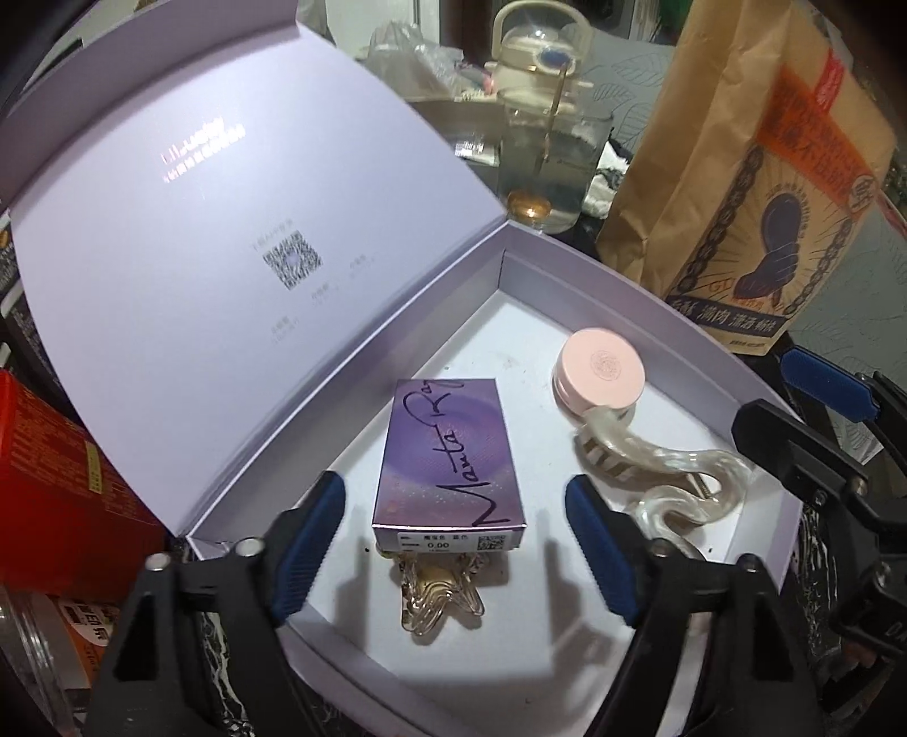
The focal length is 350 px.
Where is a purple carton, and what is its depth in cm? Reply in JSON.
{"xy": [448, 492], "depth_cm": 11.7}
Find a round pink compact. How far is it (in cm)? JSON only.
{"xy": [600, 369], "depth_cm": 17.1}
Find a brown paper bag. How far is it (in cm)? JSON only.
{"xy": [700, 218], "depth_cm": 12.2}
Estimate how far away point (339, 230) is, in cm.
13.3
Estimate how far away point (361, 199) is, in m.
0.137
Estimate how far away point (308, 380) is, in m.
0.125
